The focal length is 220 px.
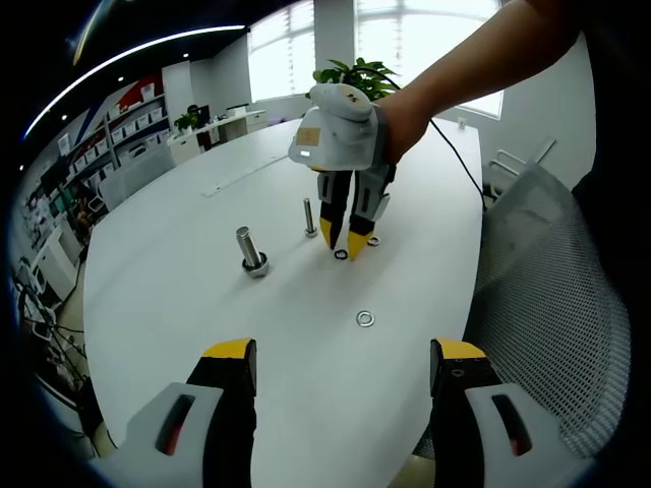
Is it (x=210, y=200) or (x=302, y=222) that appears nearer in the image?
(x=302, y=222)

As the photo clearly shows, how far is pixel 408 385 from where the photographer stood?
162mm

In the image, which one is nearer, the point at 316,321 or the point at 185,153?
the point at 316,321

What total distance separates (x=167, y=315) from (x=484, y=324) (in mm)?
406

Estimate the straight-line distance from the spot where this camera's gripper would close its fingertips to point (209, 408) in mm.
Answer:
82

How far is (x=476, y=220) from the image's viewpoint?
35.5 cm

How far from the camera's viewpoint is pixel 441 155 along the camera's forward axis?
662mm

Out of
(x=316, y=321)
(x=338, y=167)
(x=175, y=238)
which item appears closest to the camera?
(x=338, y=167)

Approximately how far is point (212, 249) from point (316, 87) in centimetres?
29.0

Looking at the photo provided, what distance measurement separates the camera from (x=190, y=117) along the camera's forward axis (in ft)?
7.105

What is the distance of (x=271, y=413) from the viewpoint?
5.70 inches

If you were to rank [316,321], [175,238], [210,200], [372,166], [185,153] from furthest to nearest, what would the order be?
[185,153]
[210,200]
[175,238]
[316,321]
[372,166]

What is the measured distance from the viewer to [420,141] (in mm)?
787

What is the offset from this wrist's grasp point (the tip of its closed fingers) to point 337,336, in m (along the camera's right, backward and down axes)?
(-0.003, -0.091, 0.030)

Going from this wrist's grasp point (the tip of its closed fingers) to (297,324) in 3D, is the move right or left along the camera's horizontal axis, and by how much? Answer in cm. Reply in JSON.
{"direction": "left", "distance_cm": 4.5}

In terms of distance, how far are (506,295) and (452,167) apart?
1.665 feet

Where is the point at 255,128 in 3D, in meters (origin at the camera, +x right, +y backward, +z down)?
(-1.341, -2.999, -2.002)

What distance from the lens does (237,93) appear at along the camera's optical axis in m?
3.283

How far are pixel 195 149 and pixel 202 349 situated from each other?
2286 millimetres

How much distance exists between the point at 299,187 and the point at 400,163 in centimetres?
30.7

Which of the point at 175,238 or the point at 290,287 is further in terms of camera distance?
the point at 175,238

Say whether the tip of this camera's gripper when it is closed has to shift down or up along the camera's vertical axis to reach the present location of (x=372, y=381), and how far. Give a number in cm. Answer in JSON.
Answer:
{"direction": "down", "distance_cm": 6.3}

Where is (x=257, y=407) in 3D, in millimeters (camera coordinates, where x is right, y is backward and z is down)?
(-72, -149, 145)

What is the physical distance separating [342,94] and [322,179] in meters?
0.132

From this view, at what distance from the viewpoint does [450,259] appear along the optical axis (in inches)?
11.00

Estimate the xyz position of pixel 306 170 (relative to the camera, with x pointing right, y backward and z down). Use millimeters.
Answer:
(-78, -534, -206)

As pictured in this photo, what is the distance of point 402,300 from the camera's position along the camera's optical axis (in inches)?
9.26
